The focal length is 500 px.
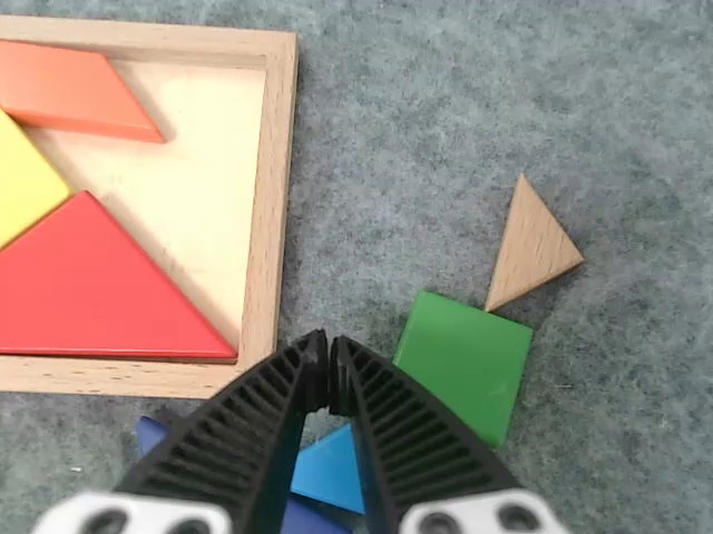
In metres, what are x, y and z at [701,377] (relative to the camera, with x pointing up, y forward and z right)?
(-0.036, 0.156, 0.108)

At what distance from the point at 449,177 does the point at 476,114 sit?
26mm

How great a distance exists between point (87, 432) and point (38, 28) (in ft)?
0.44

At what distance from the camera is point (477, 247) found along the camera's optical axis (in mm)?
167

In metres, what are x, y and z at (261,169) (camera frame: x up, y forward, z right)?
(0.030, 0.163, -0.029)

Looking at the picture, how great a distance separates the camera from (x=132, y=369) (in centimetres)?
14.5

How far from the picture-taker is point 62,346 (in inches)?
5.64

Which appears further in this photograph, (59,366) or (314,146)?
(314,146)

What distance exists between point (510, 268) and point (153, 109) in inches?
5.11

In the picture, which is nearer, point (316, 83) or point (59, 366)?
point (59, 366)

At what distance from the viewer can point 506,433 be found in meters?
0.14

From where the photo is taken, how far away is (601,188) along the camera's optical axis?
0.17 m

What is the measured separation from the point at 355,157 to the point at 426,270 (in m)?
0.05

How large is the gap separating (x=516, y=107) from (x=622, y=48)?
1.87 inches

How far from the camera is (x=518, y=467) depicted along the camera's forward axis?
15.0 cm

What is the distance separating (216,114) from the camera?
0.17 m

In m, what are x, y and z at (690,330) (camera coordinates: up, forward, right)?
(-0.022, 0.160, 0.107)

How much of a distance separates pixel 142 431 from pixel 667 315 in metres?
0.16

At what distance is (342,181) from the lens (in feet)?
0.57

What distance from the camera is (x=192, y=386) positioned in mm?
144
